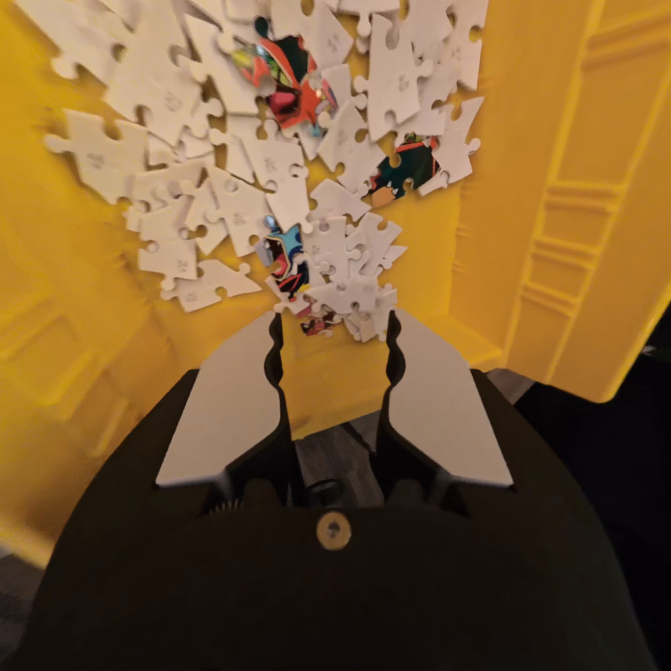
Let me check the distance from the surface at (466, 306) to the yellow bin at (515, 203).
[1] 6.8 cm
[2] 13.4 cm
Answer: [1] 6.8 cm
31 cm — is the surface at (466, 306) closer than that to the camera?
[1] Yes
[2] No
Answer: [1] Yes
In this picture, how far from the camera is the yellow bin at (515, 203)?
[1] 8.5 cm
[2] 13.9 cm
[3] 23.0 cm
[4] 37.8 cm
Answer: [2] 13.9 cm
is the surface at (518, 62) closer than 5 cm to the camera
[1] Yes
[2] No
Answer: [2] No
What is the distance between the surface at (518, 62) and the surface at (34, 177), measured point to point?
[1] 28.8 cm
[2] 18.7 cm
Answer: [2] 18.7 cm
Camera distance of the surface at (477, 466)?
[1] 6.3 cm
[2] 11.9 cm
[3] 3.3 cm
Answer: [1] 6.3 cm
